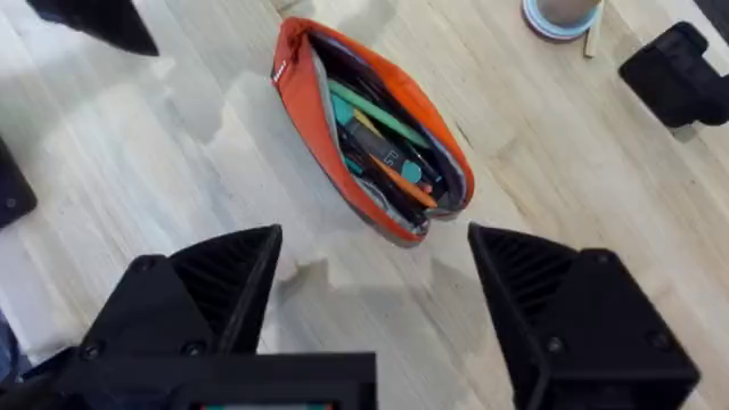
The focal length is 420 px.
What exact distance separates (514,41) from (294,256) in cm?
32.2

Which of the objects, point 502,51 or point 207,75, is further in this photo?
point 502,51

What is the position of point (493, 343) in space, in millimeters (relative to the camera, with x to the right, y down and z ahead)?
(118, 137, 397)

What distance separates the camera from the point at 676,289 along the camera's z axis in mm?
417

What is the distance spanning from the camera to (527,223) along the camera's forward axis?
41.6 centimetres

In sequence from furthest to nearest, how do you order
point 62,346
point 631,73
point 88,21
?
point 631,73
point 62,346
point 88,21

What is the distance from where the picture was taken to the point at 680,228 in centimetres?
42.7

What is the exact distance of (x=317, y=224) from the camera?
0.402m

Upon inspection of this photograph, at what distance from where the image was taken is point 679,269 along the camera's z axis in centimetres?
42.0

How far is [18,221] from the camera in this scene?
0.383 meters

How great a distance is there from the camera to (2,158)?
1.247ft

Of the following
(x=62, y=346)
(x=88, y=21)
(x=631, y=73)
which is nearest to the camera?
(x=88, y=21)

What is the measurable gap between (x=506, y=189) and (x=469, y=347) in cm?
15.9

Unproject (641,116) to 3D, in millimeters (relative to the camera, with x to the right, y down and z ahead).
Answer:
(290, -88, 443)

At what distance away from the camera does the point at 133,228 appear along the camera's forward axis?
390mm

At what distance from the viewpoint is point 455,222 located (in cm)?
41.1

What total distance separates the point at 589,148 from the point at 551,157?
0.043 m

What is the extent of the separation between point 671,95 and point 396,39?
0.279 metres

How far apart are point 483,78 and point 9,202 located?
0.465m

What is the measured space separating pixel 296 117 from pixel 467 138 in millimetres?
174

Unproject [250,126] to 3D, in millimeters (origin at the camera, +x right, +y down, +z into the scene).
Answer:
(-118, -71, 411)

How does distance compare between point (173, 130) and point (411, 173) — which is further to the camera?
point (173, 130)

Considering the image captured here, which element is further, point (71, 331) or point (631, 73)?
point (631, 73)
